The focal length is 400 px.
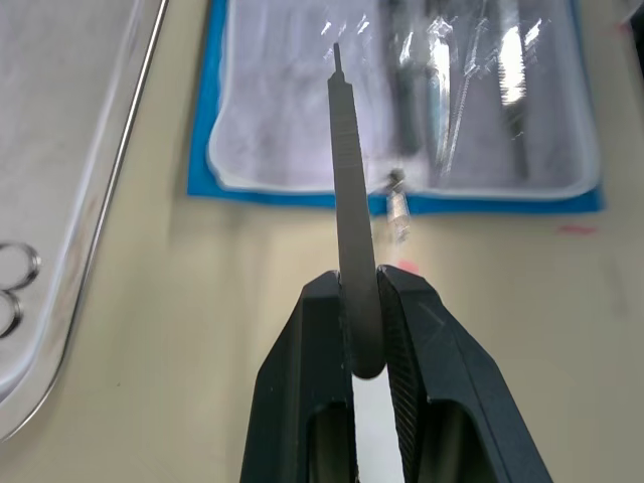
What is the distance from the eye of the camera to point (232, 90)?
0.18m

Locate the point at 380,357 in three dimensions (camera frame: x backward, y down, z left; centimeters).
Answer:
(-8.6, 2.5, -1.2)

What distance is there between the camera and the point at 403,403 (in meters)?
0.07

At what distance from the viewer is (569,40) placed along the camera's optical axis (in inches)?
7.47

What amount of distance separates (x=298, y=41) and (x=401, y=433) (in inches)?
6.98

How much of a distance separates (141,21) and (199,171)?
10.5 cm

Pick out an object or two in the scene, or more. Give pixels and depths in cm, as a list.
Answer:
- thin flat instrument (352, 202): 10.3 cm

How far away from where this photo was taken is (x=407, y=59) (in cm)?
19.0

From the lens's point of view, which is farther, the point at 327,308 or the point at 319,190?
the point at 319,190

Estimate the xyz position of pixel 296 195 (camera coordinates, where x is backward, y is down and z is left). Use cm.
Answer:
(-16.9, -1.9, 1.2)

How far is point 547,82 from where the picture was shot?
0.605ft

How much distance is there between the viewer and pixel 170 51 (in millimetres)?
203

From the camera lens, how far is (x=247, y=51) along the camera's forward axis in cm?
18.5

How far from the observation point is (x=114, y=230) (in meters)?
0.18

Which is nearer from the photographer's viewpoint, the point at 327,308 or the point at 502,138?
the point at 327,308

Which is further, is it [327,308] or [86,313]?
[86,313]

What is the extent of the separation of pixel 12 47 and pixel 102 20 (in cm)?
5.2

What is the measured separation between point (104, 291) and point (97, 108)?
95mm
